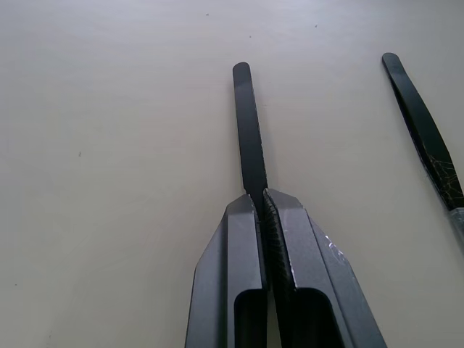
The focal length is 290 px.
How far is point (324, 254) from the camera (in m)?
0.066
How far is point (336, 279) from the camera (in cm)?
6.1
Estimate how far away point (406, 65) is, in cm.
14.6
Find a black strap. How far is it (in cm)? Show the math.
Pixel: (431, 146)
Endpoints: (411, 136), (435, 124)
Size in pixels = sqrt((435 - 411)^2 + (136 - 124)^2) = 27 px
Actual size: about 1.1 cm
Depth = focal length * actual size / size in pixels = 290 * 1.1 / 27 = 11.8 cm
